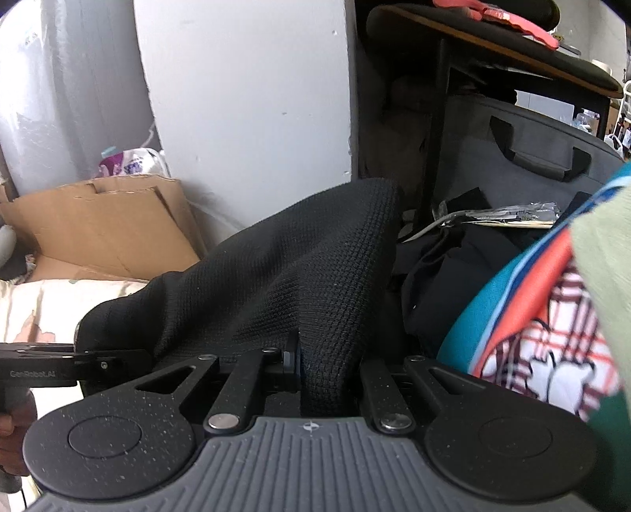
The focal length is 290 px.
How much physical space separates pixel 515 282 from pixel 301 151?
0.792 feet

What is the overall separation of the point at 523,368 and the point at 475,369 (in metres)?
0.031

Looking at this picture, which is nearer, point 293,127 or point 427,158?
point 293,127

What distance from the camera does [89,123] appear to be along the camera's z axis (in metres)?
0.431

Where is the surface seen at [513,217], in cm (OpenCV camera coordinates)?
(27.9, -7.4, 33.8)

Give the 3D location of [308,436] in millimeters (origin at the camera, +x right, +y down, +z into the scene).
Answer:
(-1, 35, 55)

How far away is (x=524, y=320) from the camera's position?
106 mm

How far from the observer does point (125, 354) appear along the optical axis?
150 mm

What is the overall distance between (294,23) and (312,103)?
0.286ft

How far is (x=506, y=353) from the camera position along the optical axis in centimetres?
11.2

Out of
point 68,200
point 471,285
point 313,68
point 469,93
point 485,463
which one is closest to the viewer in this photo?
point 485,463

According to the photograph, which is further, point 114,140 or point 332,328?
point 114,140

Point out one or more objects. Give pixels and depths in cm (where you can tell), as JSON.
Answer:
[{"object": "dark shelf", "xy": [493, 43]}, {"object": "grey bag", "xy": [532, 158], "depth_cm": 32.7}]

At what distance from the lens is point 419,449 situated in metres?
0.049

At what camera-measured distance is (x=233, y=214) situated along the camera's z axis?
1.171 ft

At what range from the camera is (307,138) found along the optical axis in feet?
0.914

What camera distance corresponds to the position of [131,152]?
0.397 m

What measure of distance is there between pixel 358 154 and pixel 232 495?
0.981 ft
